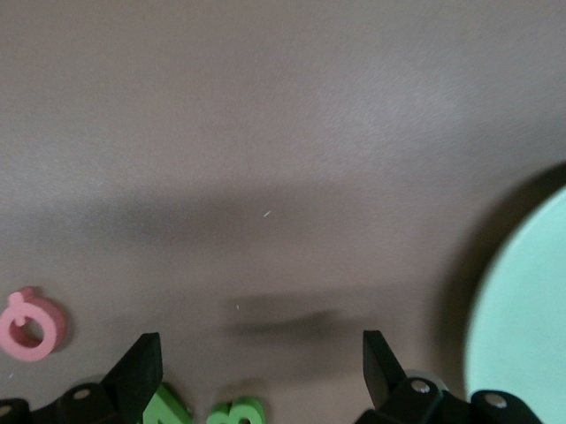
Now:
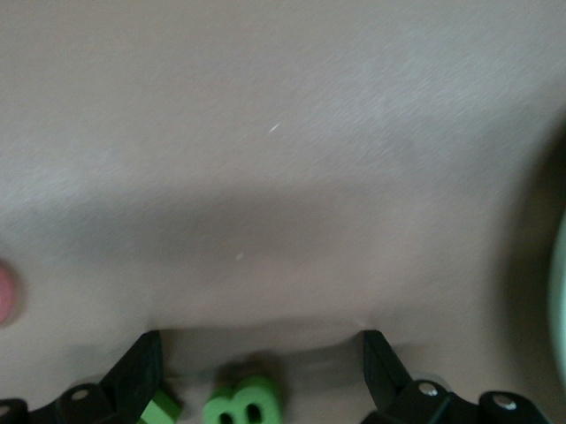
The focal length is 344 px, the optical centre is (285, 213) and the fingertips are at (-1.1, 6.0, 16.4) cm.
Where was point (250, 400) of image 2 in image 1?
[243, 415]
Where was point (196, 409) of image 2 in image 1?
[202, 420]
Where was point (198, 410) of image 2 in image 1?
[203, 421]
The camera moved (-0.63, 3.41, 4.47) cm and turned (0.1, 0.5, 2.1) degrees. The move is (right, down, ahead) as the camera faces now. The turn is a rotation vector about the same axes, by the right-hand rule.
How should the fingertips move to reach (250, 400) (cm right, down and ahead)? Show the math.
Same point in image 1: (243, 415)
Lens distortion: small, but the point shifts too little to triangulate reliably
Depth: about 13.7 cm
Right of the camera = (x - centre x) * depth / focal length = (250 - 285) * 13.7 / 344 = -1.4 cm
Down from the camera = (y - centre y) * depth / focal length = (400 - 213) * 13.7 / 344 = 7.4 cm
Offset = (right, down, depth) - fingertips = (-1.4, 7.4, 13.7) - (-1.1, 6.0, 16.4) = (-0.3, 1.4, -2.7) cm
If I closed now, would that point be between the fingertips? maybe
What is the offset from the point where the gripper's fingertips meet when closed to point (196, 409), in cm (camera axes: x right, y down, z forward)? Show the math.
Same point in image 1: (202, 420)
Lens distortion: small, but the point shifts too little to triangulate reliably
Depth: about 14.7 cm
Right of the camera = (x - centre x) * depth / focal length = (196 - 285) * 14.7 / 344 = -3.8 cm
Down from the camera = (y - centre y) * depth / focal length = (409 - 213) * 14.7 / 344 = 8.4 cm
Offset = (right, down, depth) - fingertips = (-3.8, 8.4, 14.7) - (-1.1, 6.0, 16.4) = (-2.7, 2.4, -1.7) cm
If I closed now, would that point be between the fingertips? no
